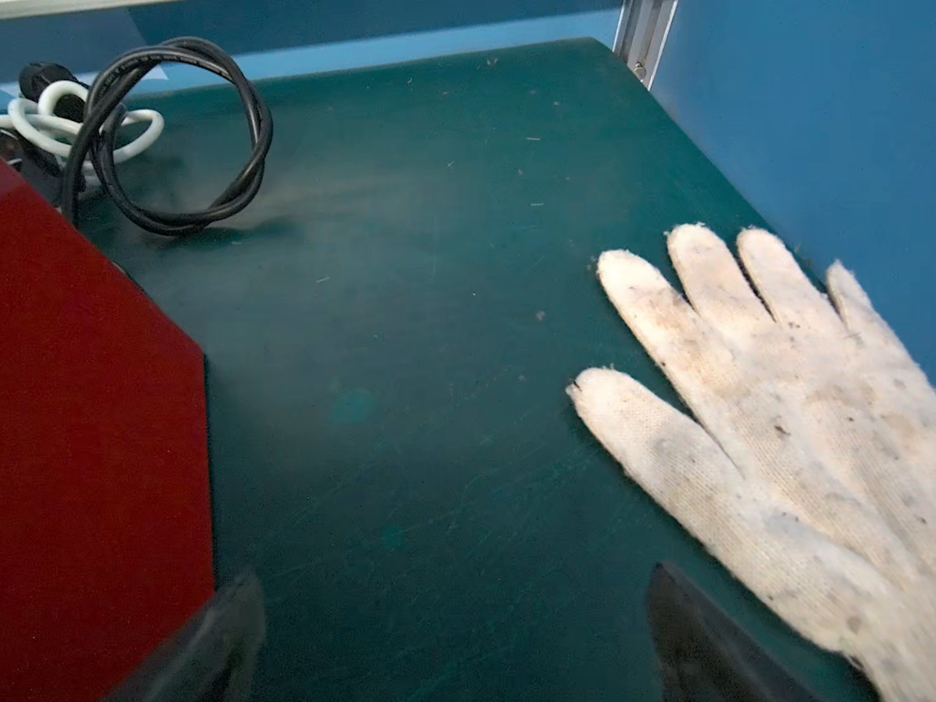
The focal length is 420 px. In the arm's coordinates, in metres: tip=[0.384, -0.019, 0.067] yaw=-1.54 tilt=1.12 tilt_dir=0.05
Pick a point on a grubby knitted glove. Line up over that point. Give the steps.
Grubby knitted glove: pixel (789, 425)
Going straight down, the gripper lands at: (452, 649)
Gap right in the picture ≈ 0.142 m
Gap up in the picture ≈ 0.075 m
Picture right, in the arm's axes = (cos(yaw), sin(yaw)) = (cos(-1.54), sin(-1.54)) = (0.031, -1.000)
Picture up, in the arm's axes = (-sin(yaw), cos(yaw)) = (1.000, 0.031)
Move = gap right × picture right + gap up × picture up = 0.142 × (0.031, -1.000) + 0.075 × (1.000, 0.031) = (0.079, -0.140) m
New position = tip + move = (0.384, -0.019) + (0.079, -0.140) = (0.463, -0.159) m
Length of the move = √(0.079² + (-0.140)²) = 0.161 m
Lined up to begin with (within 0.02 m)? 0.161 ≥ 0.02, so no
